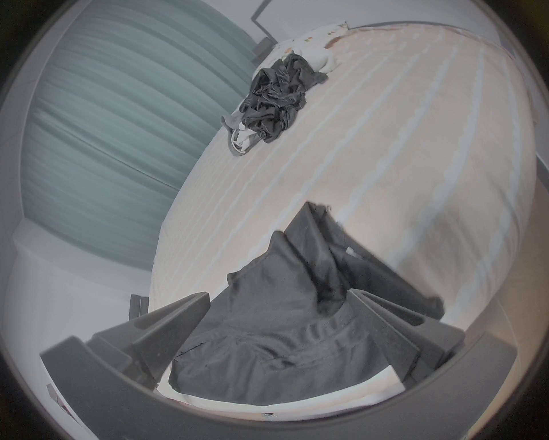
[request] Find the distance between pixel column 238, row 195 and the camera. Use metres.
[reply] around 0.352 metres
[request] What's the distance to pixel column 226, row 86 from the camera position? Use metres.
[reply] around 1.043 metres
[request] Pixel column 238, row 301 — depth? Use metres.
[reply] around 0.212 metres
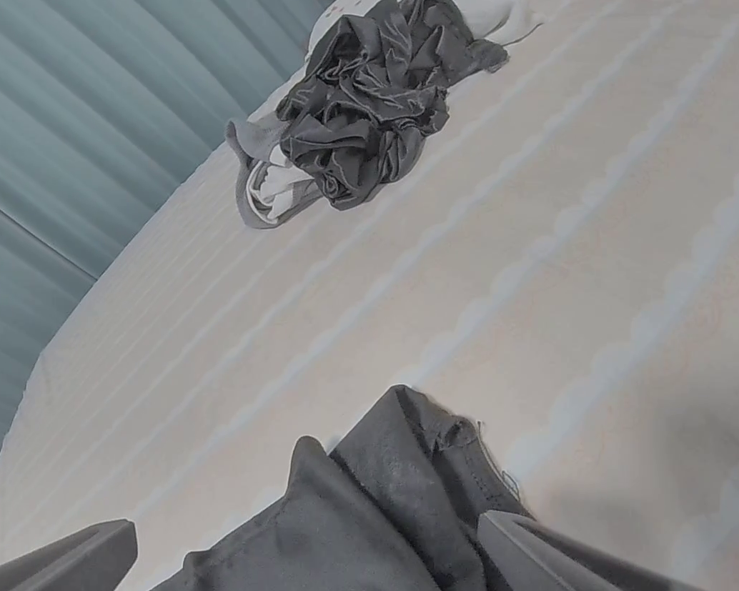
[request] Find the distance between pixel column 422, row 241 and the camera. Use metres.
[reply] around 0.277 metres
[request] What's the distance to pixel column 211, row 111 from the camera position? Use metres.
[reply] around 1.312 metres
[request] Pixel column 409, row 454 — depth? Use metres.
[reply] around 0.169 metres
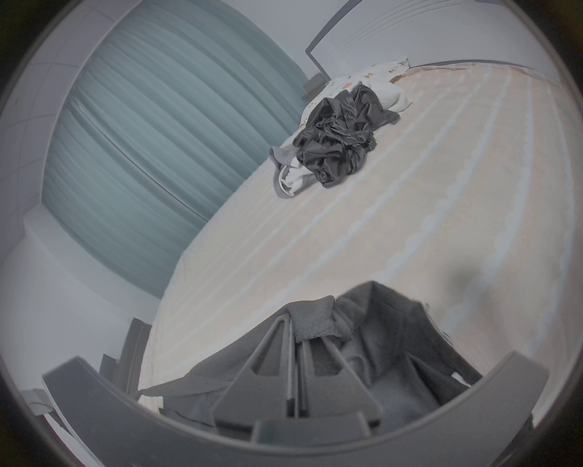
[request] Find the distance between pixel column 400, row 154 and the camera. Use metres.
[reply] around 0.219 metres
[request] What's the distance to pixel column 167, row 161 from the camera position? Use metres.
[reply] around 1.108 metres
[request] Pixel column 372, row 135 — depth? Use metres.
[reply] around 0.294 metres
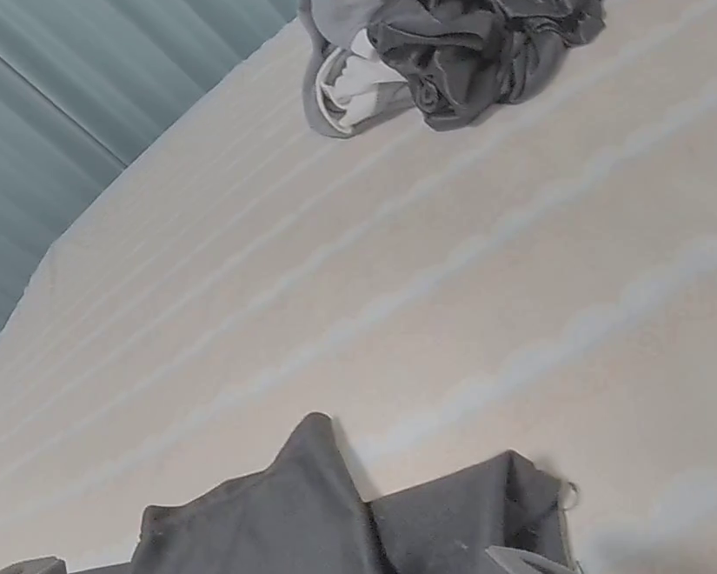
[request] Find the distance between pixel column 326, row 369 and the camera. Use metres.
[reply] around 0.244 metres
[request] What's the distance to pixel column 226, row 441 from the camera position? Use metres.
[reply] around 0.249 metres
[request] Pixel column 471, row 137 — depth? Use metres.
[reply] around 0.304 metres
